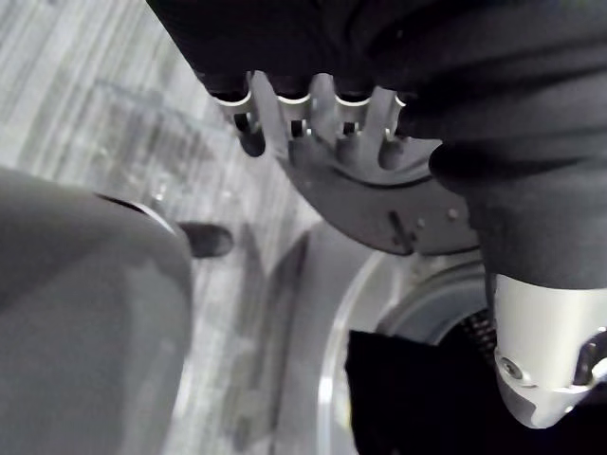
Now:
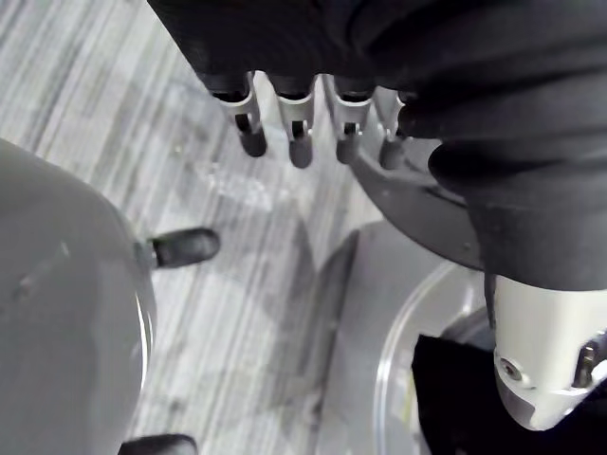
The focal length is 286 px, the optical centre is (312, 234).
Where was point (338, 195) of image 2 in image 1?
[287, 195]
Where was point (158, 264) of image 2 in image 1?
hidden
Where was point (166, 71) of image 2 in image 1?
[91, 73]
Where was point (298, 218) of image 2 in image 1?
[242, 220]
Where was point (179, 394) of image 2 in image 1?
hidden
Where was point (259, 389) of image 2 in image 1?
[204, 407]
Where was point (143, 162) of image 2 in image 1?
[64, 167]
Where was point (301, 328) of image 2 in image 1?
[251, 337]
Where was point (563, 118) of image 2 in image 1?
on the gripper
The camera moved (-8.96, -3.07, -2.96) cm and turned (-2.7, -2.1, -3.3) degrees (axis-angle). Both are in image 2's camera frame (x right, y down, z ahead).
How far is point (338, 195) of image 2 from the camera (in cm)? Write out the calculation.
Match in image 1: (287, 195)
Lens distortion: small
With the camera's turn undone = (287, 195) rotated by (2.7, 2.1, 3.3) degrees = (300, 180)
Parallax in x = 300 - 338 = -38 px
Pixels from centre = 300 - 312 = -12 px
Depth = (focal length * move right - pixels from centre * move ahead) / parallax = (286 * (-8.96) - (-12) * (-2.96)) / (-38) = (-2562.56 - 35.52) / (-38) = -2598.08 / (-38) = 68.4 cm
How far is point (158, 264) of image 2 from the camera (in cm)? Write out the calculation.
Match in image 1: hidden, so can't triangulate
Depth ≈ 52.1 cm
